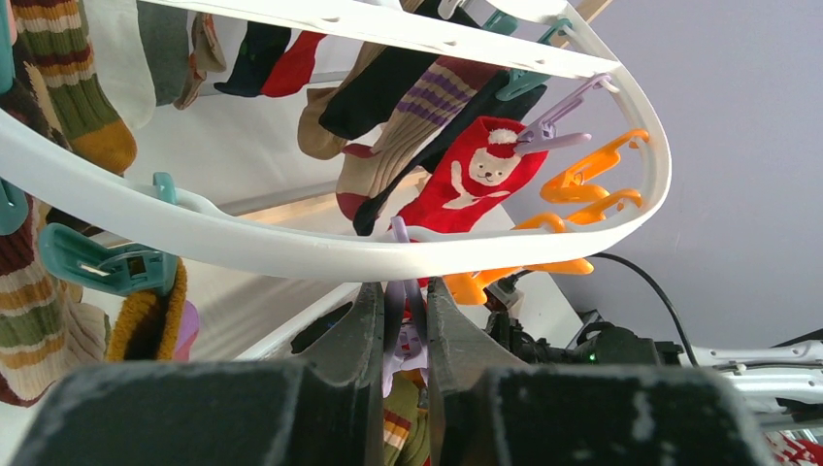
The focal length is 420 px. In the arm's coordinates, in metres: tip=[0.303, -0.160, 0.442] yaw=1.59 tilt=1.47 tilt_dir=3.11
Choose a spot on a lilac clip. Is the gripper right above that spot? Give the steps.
Lilac clip: at (539, 138)
Where the gripper would land: (409, 284)
Error right in the image: about 0.112 m
Error up in the image: about 0.145 m
Image right, in the arm's axes = (cos(yaw), sin(yaw)) = (cos(1.59), sin(1.59)) = (-0.019, 1.000)
Image up, in the arm's axes = (-sin(yaw), cos(yaw)) = (-1.000, -0.019)
Move = error right * image right + error up * image up = 0.112 * (-0.019, 1.000) + 0.145 * (-1.000, -0.019) = (-0.147, 0.109) m
Target = tip + move = (0.303, -0.160) + (-0.147, 0.109) = (0.156, -0.051) m
Distance to move = sqrt((-0.147)^2 + 0.109^2) = 0.183 m
Lined up (within 0.02 m)? 0.183 >= 0.02, so no
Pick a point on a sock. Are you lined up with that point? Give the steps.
Sock: at (452, 80)
Where the gripper would land: (409, 284)
Error right in the image: about 0.041 m
Error up in the image: about 0.161 m
Image right, in the arm's axes = (cos(yaw), sin(yaw)) = (cos(1.59), sin(1.59)) = (-0.019, 1.000)
Image up, in the arm's axes = (-sin(yaw), cos(yaw)) = (-1.000, -0.019)
Move = error right * image right + error up * image up = 0.041 * (-0.019, 1.000) + 0.161 * (-1.000, -0.019) = (-0.162, 0.038) m
Target = tip + move = (0.303, -0.160) + (-0.162, 0.038) = (0.141, -0.122) m
Distance to move = sqrt((-0.162)^2 + 0.038^2) = 0.166 m
Lined up (within 0.02 m)? 0.166 >= 0.02, so no
